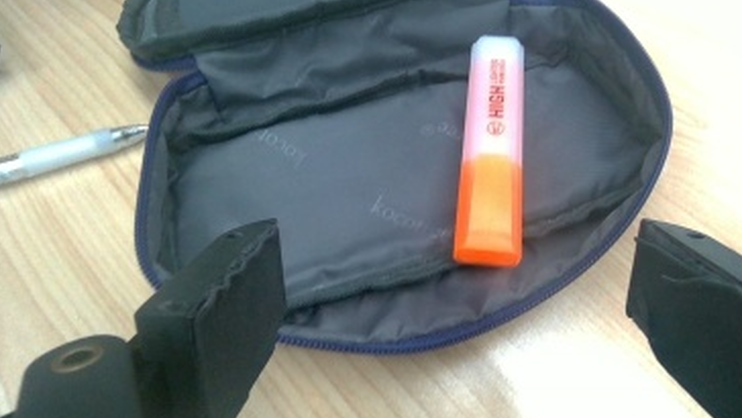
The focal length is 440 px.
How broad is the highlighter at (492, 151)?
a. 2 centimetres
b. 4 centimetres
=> a
